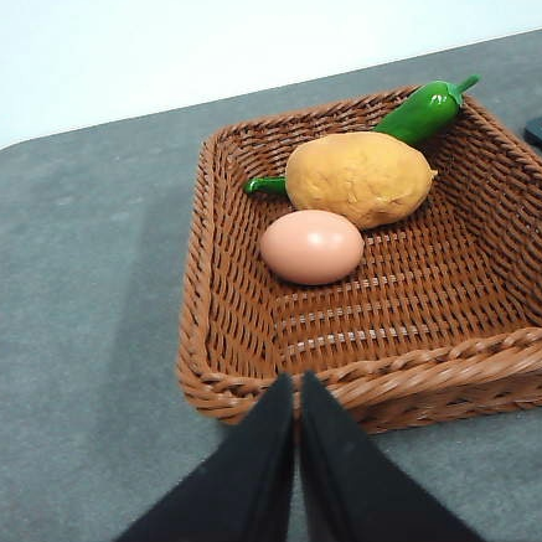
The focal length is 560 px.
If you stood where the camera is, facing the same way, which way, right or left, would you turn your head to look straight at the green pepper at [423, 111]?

right

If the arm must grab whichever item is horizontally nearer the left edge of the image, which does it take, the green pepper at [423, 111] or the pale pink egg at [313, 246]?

the pale pink egg

